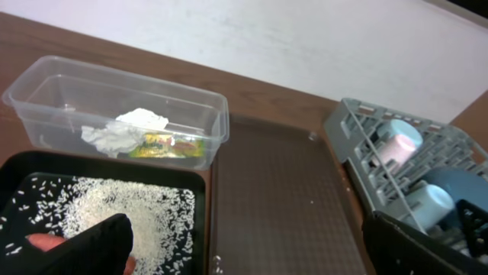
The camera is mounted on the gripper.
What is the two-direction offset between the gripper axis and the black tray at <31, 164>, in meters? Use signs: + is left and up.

[0.311, -0.119]

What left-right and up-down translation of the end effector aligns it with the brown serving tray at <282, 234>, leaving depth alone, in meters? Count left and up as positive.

[-0.064, -0.270]

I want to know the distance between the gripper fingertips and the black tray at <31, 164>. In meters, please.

0.405

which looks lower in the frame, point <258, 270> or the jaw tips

point <258, 270>

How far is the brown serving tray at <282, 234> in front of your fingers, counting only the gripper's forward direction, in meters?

0.245

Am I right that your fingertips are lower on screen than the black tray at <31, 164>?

yes

